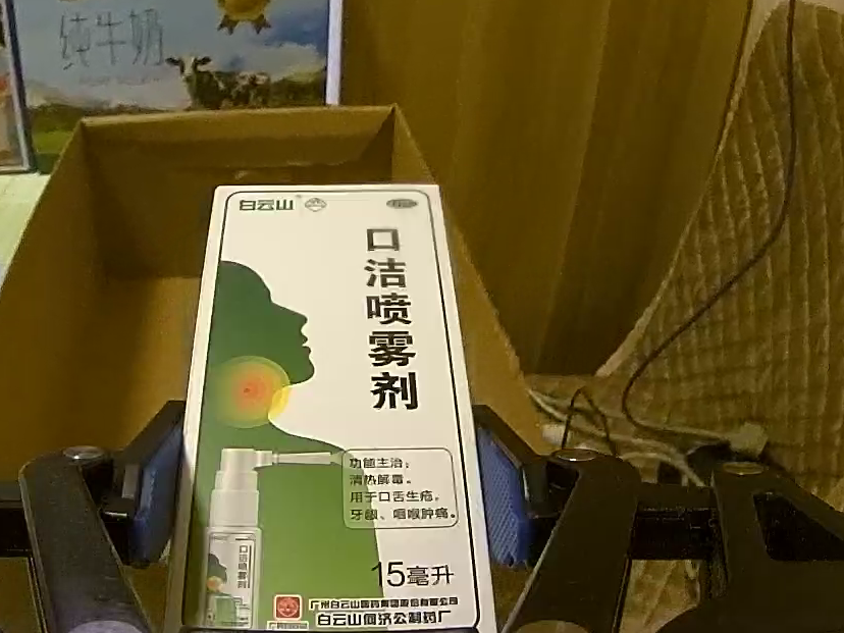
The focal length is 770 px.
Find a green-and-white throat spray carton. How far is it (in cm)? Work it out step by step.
Location: (332, 408)
Endpoints: (187, 414), (470, 408)
Apparent size = sqrt((470 - 187)^2 + (414 - 408)^2) = 283 px
Real size ≈ 5.0 cm
Distance = focal length * real size / apparent size = 770 * 5.0 / 283 = 13.6 cm
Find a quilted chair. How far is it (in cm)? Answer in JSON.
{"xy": [829, 265], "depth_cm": 61.1}
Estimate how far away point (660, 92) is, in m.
0.855
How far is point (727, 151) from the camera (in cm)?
77.0
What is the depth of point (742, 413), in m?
0.722
